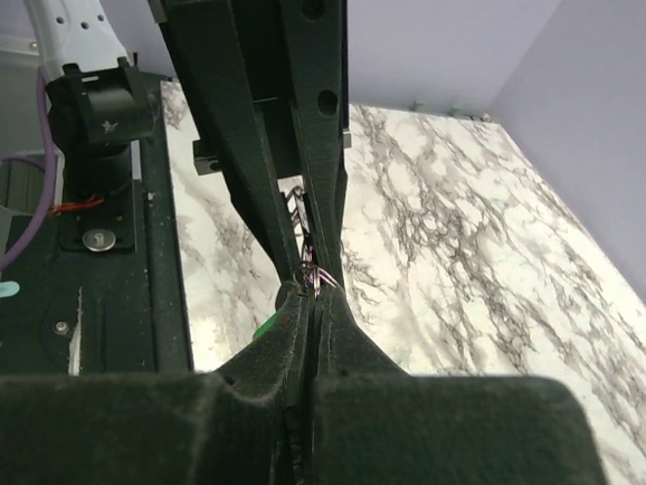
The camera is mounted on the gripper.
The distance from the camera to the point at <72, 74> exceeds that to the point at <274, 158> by 8 inches.
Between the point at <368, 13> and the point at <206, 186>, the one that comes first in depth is the point at <206, 186>.
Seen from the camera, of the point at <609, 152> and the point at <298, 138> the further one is the point at <609, 152>.
